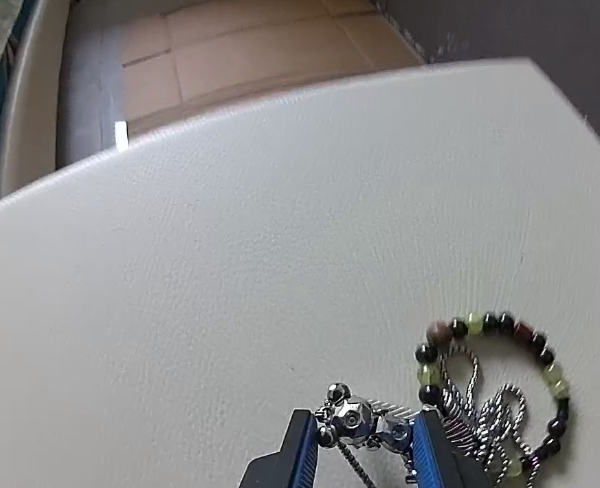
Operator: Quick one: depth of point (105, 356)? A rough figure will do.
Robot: 146 mm
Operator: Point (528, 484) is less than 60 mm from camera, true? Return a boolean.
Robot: False
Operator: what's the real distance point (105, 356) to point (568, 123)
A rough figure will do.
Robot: 266 mm
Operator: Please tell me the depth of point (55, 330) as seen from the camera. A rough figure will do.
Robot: 150 mm
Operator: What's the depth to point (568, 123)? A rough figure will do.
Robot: 209 mm
